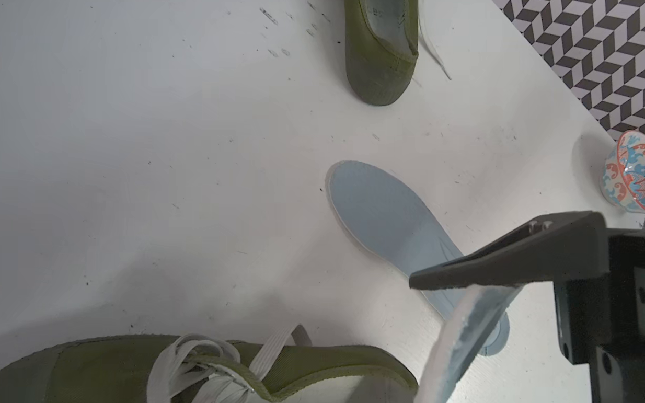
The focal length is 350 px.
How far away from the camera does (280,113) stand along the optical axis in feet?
1.195

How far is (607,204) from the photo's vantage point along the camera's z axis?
0.443 m

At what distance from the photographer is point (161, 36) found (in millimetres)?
362

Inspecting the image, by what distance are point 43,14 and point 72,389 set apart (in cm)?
28.6

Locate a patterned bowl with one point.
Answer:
(635, 178)

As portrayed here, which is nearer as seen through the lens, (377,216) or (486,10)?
(377,216)

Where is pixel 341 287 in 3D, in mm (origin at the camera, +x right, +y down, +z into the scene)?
(20, 75, 322)

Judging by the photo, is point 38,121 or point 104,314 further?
point 38,121

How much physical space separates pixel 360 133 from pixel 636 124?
1.641ft

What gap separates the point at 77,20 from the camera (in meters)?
0.349

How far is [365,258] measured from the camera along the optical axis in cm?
33.6

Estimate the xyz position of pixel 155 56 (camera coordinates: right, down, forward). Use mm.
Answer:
(-142, -119, 354)

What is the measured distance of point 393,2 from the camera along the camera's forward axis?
384 mm

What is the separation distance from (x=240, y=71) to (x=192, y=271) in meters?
0.185

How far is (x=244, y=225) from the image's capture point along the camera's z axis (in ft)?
1.050

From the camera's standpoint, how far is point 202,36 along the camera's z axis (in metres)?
0.372

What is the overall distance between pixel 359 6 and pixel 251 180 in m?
0.177

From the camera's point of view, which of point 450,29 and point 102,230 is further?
point 450,29

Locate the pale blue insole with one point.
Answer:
(443,379)
